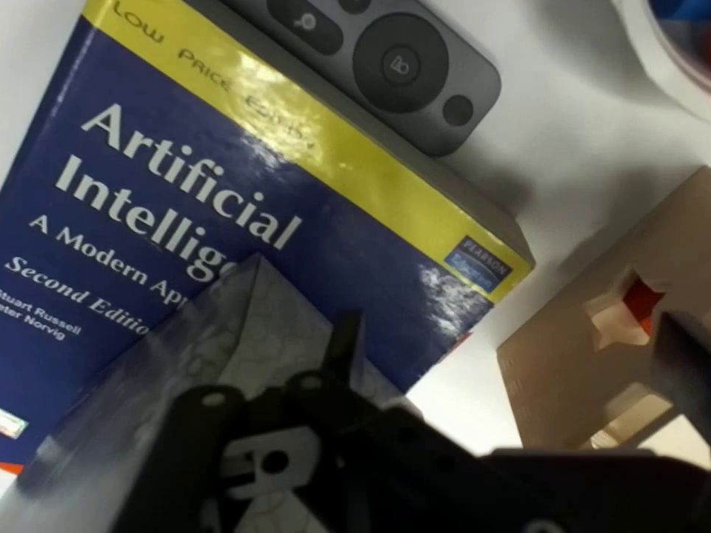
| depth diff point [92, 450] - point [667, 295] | -4.1cm |
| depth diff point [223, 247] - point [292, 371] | 3.8cm |
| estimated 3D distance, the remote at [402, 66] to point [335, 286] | 9.4cm |
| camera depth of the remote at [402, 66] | 21.9cm |
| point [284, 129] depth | 19.8cm |
